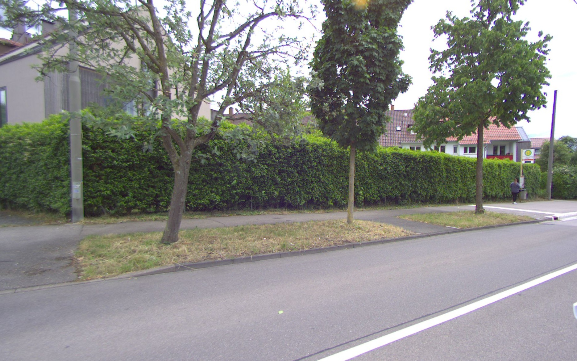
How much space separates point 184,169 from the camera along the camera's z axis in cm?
596

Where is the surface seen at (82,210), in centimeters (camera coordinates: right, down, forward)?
(-577, 80, 862)

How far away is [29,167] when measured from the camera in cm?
918

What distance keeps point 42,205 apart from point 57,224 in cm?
280

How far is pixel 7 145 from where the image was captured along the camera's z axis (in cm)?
972

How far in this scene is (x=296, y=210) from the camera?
12.0 meters

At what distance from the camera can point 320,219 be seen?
9.72 m

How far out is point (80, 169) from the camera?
8.47 m

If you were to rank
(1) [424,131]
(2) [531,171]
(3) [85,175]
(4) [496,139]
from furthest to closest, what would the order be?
(4) [496,139] > (2) [531,171] > (1) [424,131] > (3) [85,175]

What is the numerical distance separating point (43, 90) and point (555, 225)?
75.8ft

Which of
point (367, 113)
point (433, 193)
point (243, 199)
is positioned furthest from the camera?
point (433, 193)

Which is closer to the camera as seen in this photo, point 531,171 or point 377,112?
point 377,112

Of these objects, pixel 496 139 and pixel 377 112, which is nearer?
pixel 377 112

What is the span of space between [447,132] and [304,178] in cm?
633

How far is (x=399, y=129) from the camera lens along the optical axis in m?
41.3

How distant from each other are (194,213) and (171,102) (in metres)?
5.32

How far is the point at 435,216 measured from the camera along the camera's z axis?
444 inches

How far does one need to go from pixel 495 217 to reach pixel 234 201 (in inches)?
399

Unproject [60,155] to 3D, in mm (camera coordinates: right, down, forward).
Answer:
(-6190, -659, 8371)

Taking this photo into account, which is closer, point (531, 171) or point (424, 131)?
point (424, 131)

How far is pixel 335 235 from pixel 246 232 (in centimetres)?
217

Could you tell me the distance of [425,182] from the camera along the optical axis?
17.1 metres

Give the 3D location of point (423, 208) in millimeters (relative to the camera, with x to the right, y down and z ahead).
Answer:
(6359, 1277, 14142)
